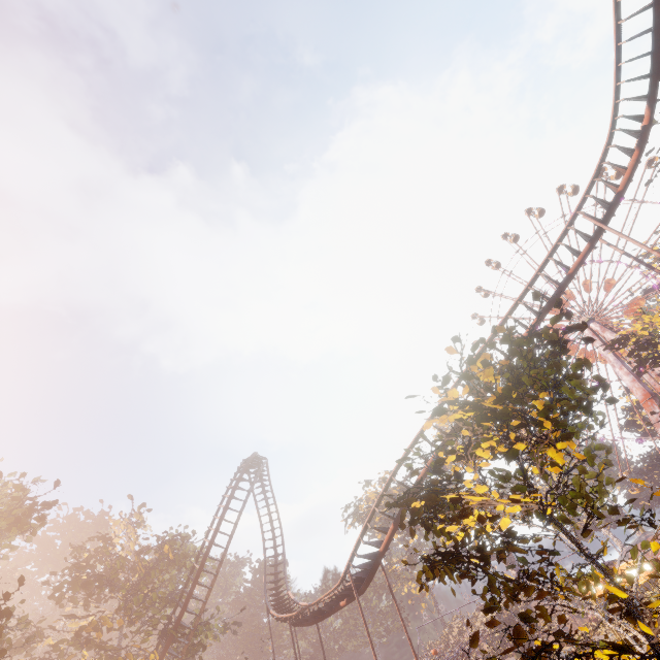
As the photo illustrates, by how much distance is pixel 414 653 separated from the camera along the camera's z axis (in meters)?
17.1

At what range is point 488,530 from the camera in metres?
4.99

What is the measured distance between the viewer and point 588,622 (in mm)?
37062

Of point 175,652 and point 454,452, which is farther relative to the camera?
point 175,652

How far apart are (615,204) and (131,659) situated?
134ft

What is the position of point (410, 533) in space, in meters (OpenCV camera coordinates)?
(1.34, 3.37, 5.46)

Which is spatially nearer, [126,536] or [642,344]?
[642,344]

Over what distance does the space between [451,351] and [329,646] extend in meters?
77.4

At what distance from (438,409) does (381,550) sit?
56.7ft

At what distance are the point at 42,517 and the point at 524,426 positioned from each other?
22.7 meters

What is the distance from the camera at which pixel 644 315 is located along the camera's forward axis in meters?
28.9

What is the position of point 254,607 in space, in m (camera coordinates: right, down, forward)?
(-16.12, 59.11, 70.19)

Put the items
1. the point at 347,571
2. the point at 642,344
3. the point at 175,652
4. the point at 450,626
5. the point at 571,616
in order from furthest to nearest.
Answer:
the point at 450,626, the point at 571,616, the point at 642,344, the point at 175,652, the point at 347,571

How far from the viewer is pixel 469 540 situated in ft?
19.3

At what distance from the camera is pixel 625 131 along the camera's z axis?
1611 cm

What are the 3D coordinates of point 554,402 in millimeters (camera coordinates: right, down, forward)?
(3359, 1089, 4941)

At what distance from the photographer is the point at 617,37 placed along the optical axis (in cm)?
1532

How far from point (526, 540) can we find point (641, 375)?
50.7m

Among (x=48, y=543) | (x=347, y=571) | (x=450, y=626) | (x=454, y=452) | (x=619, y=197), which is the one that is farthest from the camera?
(x=48, y=543)

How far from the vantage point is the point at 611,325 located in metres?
47.3

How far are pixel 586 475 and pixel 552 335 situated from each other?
11.4 ft

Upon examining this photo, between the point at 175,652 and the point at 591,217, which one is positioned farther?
the point at 175,652

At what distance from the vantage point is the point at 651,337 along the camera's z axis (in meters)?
29.6
